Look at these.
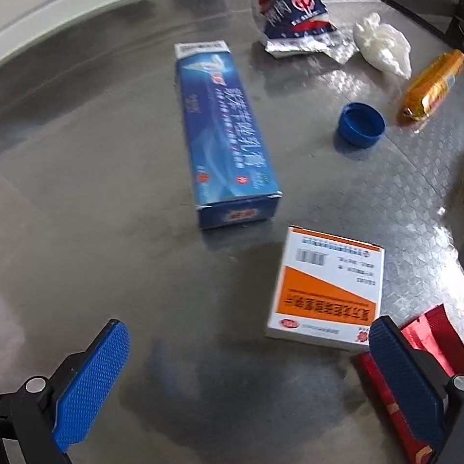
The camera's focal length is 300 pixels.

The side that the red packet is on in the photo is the right.
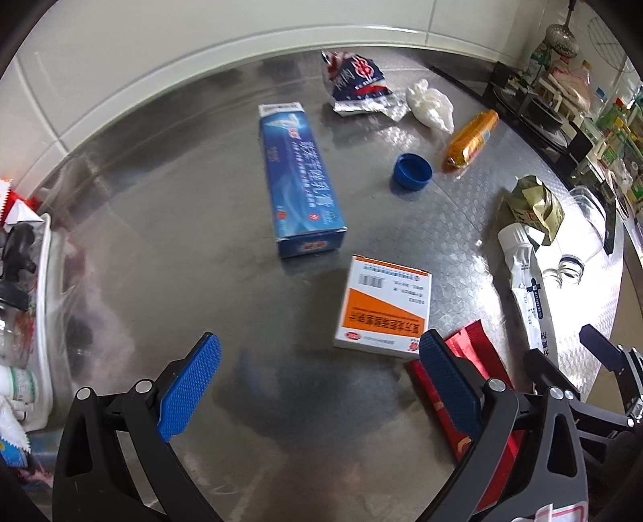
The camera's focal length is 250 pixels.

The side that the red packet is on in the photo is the right.
